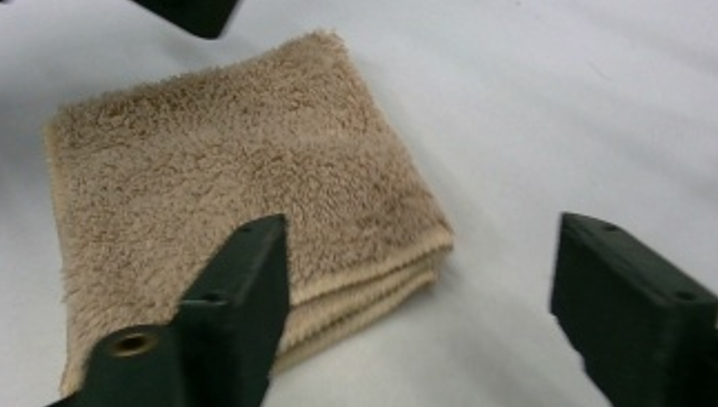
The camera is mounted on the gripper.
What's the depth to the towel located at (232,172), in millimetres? 183
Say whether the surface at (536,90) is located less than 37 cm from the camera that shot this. yes
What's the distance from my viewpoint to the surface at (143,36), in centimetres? 28.0
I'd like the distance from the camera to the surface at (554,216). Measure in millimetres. 166
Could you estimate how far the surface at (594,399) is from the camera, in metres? 0.131
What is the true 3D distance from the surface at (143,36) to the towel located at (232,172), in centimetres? 14.8
